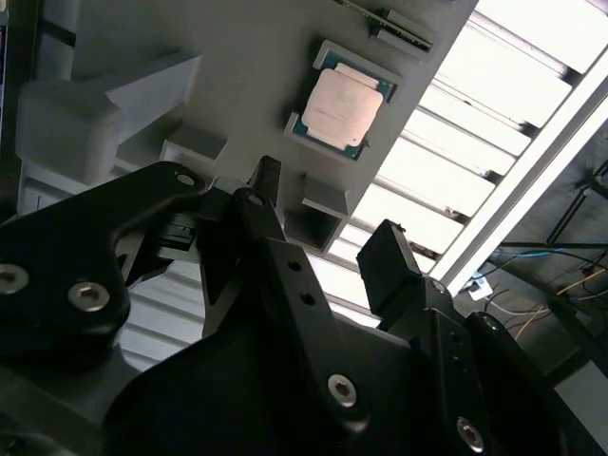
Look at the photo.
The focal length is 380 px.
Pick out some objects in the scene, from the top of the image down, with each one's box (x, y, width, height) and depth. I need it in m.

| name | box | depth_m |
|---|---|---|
| gray plastic block | [36, 33, 39, 48] | 0.246 |
| gray plastic block | [86, 52, 114, 91] | 0.171 |
| gray plastic block | [16, 81, 107, 103] | 0.123 |
| gray plastic block | [160, 124, 67, 42] | 0.241 |
| gray plastic block | [302, 176, 47, 42] | 0.258 |
| white plug | [467, 272, 26, 29] | 1.314 |

